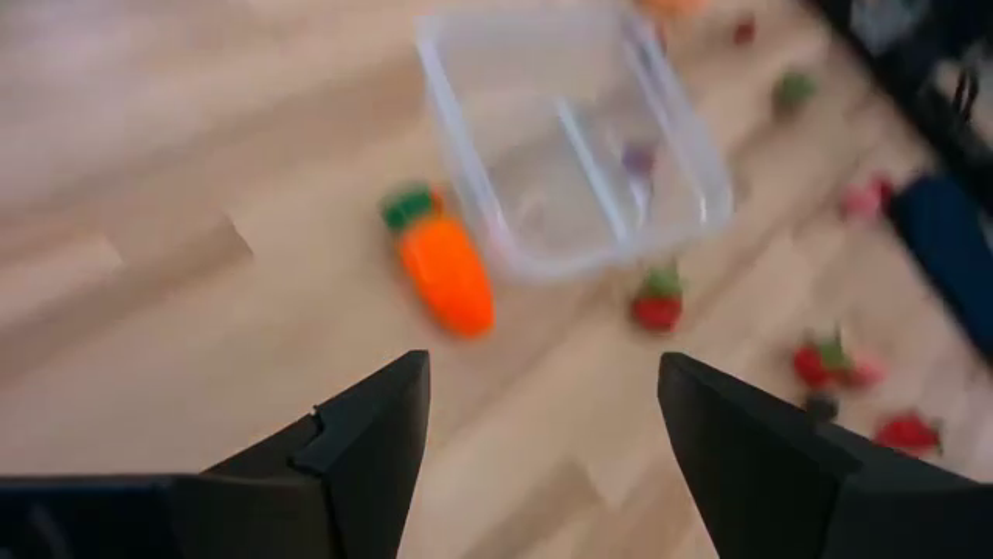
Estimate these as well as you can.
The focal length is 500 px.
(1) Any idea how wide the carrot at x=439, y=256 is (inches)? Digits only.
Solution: 1.7
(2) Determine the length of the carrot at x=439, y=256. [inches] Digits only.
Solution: 4.2
